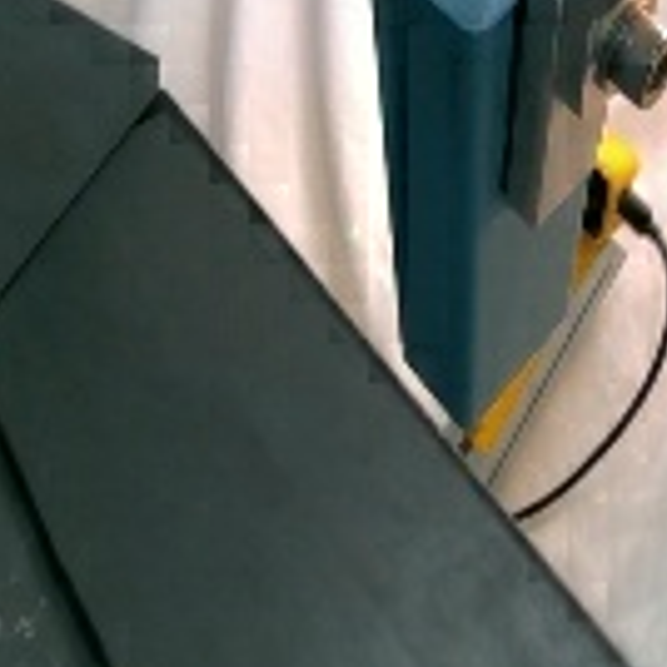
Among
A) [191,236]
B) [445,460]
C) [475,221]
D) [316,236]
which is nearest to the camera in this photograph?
[475,221]

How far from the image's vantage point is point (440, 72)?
128 mm

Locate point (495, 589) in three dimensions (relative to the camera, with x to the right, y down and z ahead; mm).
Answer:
(89, 105, 426)

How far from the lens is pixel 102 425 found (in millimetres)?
501

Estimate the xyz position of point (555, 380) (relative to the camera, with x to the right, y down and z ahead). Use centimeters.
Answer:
(15.9, 2.6, 54.6)

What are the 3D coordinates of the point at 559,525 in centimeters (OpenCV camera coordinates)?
(15.5, 9.9, 52.6)

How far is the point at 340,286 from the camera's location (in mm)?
662

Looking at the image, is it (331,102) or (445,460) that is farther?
(331,102)

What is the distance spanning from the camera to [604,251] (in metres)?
0.496

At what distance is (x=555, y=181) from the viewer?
13.7 cm

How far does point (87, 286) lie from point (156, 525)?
0.162m

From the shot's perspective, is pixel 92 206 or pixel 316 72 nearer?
pixel 92 206

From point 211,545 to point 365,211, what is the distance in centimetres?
28.6

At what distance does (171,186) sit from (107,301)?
94 millimetres

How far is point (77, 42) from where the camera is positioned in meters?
0.618

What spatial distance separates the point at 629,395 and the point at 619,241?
0.270ft

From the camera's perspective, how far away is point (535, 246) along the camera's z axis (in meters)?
0.168

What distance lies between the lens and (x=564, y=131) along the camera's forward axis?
131 mm

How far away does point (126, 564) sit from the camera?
1.481 ft

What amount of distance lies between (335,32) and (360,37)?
2.8cm

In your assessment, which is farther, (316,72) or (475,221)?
(316,72)

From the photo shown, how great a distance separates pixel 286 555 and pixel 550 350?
0.201 meters

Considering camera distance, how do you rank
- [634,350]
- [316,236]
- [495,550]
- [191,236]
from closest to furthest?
[495,550] < [634,350] < [191,236] < [316,236]
